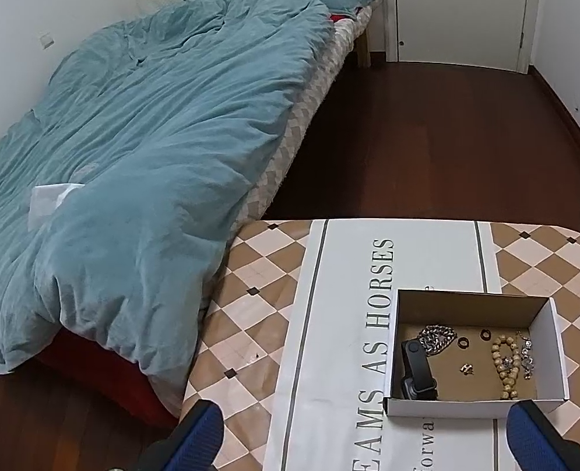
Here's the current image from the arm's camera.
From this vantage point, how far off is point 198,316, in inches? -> 18.4 in.
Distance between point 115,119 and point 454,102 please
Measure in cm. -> 154.0 cm.
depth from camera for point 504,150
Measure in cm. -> 128.9 cm.
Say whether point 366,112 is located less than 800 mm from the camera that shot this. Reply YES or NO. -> NO.
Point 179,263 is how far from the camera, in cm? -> 43.1 cm.
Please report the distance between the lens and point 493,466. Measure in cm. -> 25.9 cm.
